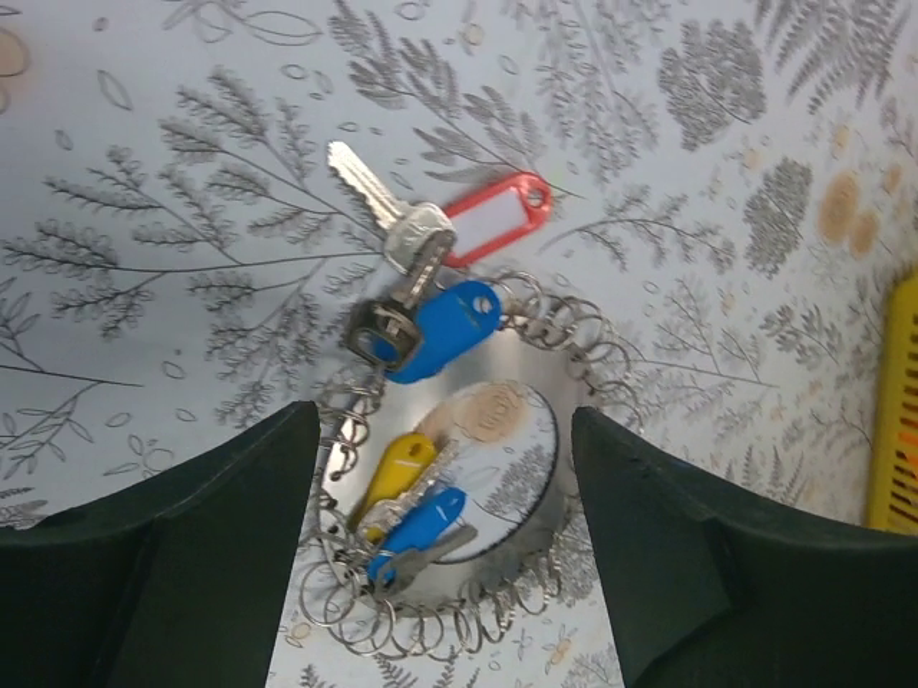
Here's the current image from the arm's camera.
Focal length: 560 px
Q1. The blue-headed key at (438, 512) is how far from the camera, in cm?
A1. 22.3 cm from the camera.

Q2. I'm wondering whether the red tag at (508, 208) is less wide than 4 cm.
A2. Yes

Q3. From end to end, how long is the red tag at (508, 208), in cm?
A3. around 3.9 cm

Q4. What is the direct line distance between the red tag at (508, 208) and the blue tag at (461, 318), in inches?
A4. Looks like 1.8 in.

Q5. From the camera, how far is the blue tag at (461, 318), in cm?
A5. The blue tag at (461, 318) sits about 19.5 cm away.

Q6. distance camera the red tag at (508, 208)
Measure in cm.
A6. Maybe 20.3 cm.

